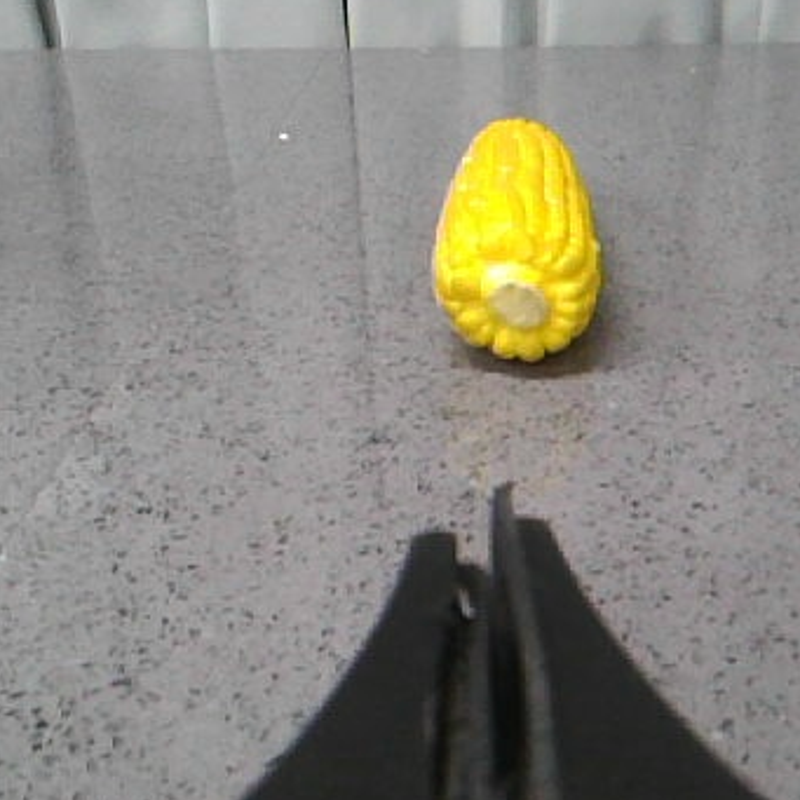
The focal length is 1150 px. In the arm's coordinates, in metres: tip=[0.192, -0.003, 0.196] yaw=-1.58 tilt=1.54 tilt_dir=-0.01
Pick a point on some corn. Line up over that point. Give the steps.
Corn: at (517, 238)
Where the gripper would land: below the image
Error right in the image ≈ 0.010 m
Error up in the image ≈ 0.219 m
Image right, in the arm's axes = (cos(yaw), sin(yaw)) = (cos(-1.58), sin(-1.58)) = (-0.009, -1.000)
Image up, in the arm's axes = (-sin(yaw), cos(yaw)) = (1.000, -0.009)
Move = error right × image right + error up × image up = 0.010 × (-0.009, -1.000) + 0.219 × (1.000, -0.009) = (0.219, -0.012) m
Target = tip + move = (0.192, -0.003) + (0.219, -0.012) = (0.411, -0.015) m
Distance to move = √(0.219² + (-0.012)²) = 0.219 m
Lined up already (within 0.02 m)? 0.219 ≥ 0.02, so no
